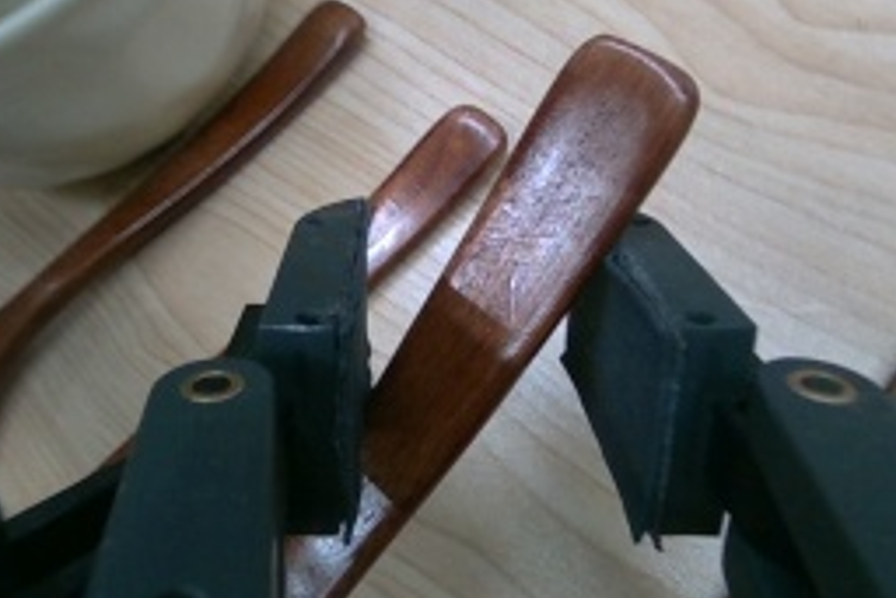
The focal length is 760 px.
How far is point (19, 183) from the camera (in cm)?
15.5
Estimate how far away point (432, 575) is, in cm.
12.4
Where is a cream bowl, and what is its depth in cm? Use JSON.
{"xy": [36, 103], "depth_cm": 12.8}
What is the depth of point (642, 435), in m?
0.08
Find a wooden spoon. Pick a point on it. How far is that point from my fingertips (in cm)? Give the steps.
Where the fingertips would meet: pixel (467, 257), depth: about 11.2 cm
Wooden spoon: pixel (607, 131), depth: about 8.3 cm
Forward = object depth - fingertip depth = 8.3 - 11.2 = -2.9 cm
Right of the fingertips: about 1.3 cm
Down from the fingertips: about -1.5 cm
Straight-line distance = sqrt(forward^2 + right^2 + down^2) = sqrt((-2.9)^2 + 1.3^2 + (-1.5)^2) = 3.5 cm
